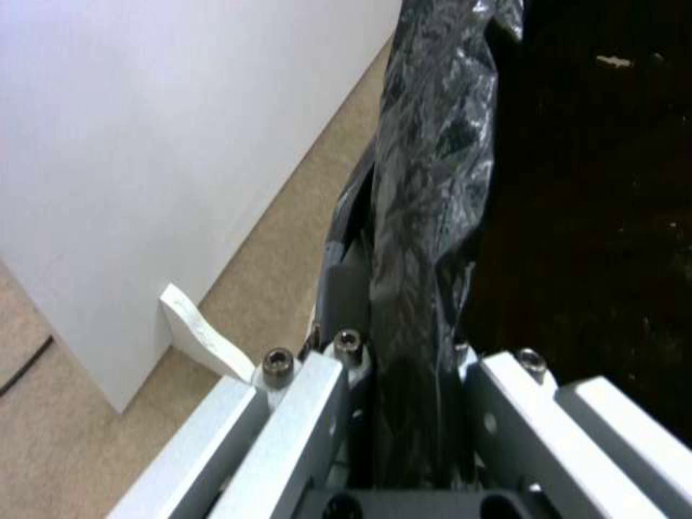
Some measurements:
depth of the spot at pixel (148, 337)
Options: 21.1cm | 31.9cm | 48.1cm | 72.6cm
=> 48.1cm
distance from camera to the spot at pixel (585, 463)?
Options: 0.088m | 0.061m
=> 0.061m
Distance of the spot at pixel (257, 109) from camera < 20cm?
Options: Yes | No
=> No
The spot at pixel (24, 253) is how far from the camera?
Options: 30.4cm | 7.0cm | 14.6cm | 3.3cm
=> 30.4cm
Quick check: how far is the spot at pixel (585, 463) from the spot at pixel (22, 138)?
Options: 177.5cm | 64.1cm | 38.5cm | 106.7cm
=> 38.5cm
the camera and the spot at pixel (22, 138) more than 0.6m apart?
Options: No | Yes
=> No
